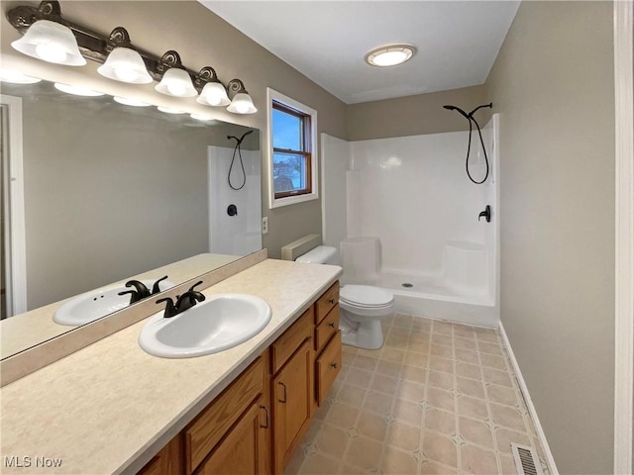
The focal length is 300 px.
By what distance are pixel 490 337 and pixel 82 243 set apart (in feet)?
9.52

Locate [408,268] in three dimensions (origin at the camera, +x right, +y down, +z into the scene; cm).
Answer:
(114, 39, 371)

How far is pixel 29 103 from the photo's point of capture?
36.3 inches

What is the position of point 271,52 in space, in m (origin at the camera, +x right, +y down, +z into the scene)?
(-0.33, -1.36, 2.20)

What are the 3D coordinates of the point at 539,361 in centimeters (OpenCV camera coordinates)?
(115, 64, 154)

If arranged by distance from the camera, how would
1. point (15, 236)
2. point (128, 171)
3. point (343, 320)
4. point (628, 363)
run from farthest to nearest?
point (343, 320), point (128, 171), point (15, 236), point (628, 363)

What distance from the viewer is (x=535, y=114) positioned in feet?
4.90

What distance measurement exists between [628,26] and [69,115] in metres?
1.61

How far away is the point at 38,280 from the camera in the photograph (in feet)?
3.12

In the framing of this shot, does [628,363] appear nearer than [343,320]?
Yes

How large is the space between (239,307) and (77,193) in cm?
75

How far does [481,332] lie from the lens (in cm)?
268

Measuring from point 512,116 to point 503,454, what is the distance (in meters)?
1.96

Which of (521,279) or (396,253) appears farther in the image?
(396,253)

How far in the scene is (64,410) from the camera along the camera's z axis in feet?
2.35

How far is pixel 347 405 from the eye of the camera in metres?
1.83

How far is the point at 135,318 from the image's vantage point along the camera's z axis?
1.19 meters

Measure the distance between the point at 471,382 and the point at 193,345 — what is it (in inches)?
71.3

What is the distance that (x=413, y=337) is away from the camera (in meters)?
2.61

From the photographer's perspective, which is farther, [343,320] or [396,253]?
[396,253]

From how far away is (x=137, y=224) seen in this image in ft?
4.09

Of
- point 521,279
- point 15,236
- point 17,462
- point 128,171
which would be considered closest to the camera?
point 17,462

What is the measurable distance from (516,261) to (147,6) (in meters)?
2.47
